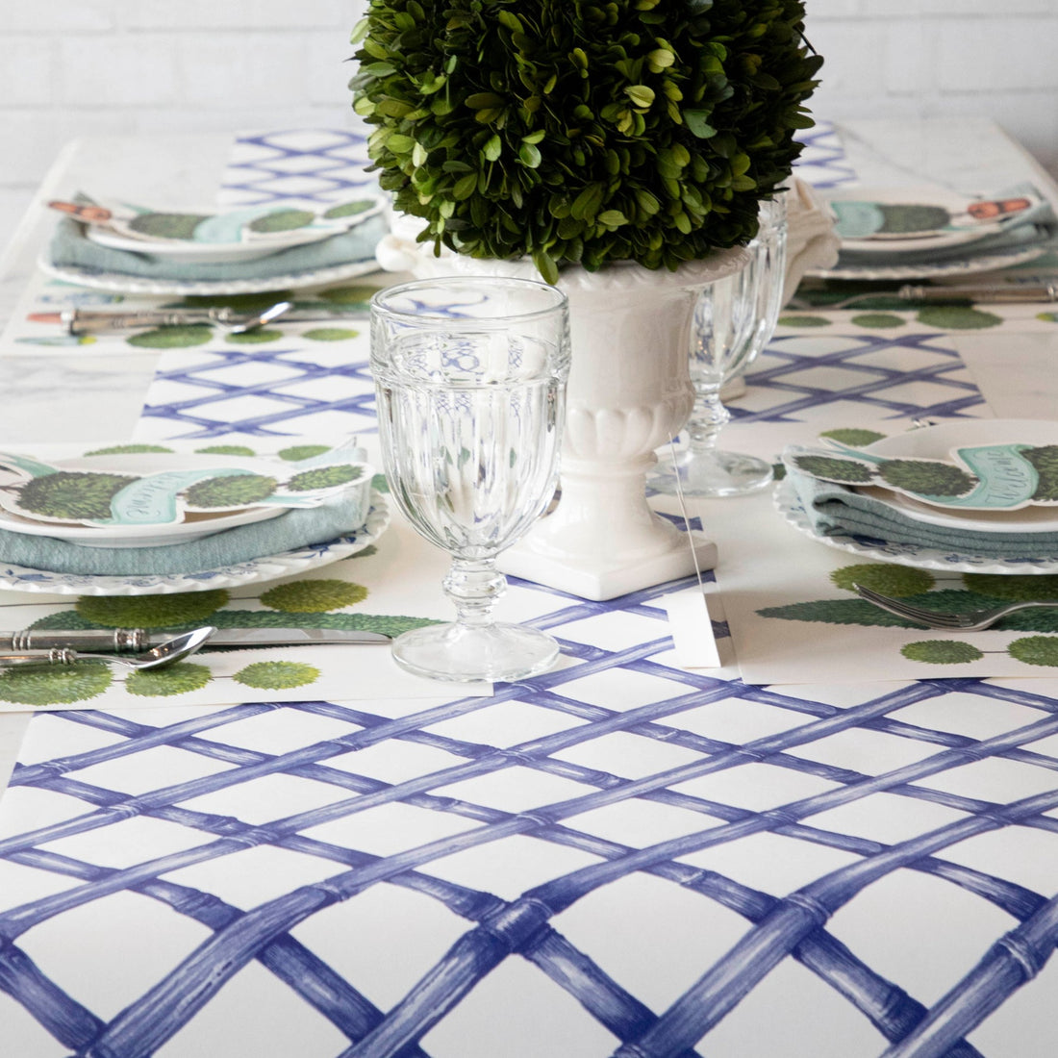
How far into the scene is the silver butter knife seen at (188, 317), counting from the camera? 1609 mm
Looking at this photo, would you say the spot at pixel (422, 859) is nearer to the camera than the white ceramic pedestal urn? yes
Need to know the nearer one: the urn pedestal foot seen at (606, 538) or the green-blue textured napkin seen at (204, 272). the urn pedestal foot
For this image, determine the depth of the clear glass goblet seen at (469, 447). 1050 mm
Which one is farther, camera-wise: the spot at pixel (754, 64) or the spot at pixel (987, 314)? the spot at pixel (987, 314)
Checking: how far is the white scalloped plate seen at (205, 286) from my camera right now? 1623 mm
